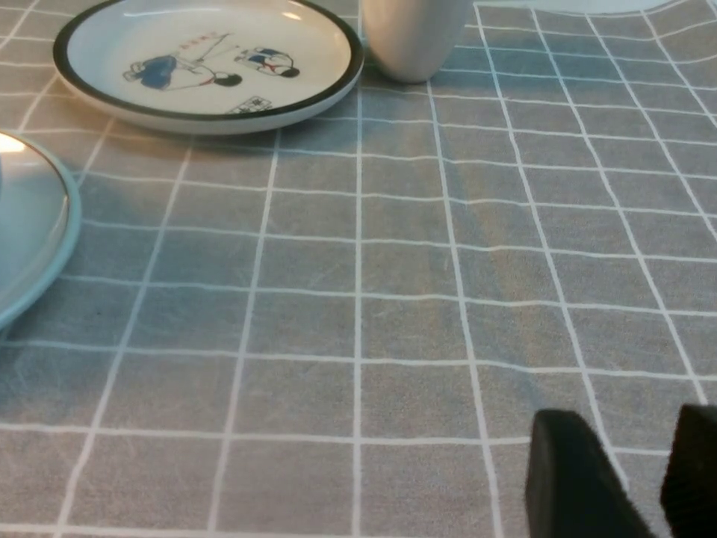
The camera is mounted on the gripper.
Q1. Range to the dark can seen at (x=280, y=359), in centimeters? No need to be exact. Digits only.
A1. dark can not found

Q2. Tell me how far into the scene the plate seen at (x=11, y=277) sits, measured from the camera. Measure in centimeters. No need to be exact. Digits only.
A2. 29

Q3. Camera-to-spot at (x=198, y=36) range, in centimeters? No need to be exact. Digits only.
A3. 48

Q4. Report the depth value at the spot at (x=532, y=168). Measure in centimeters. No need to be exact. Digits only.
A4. 40

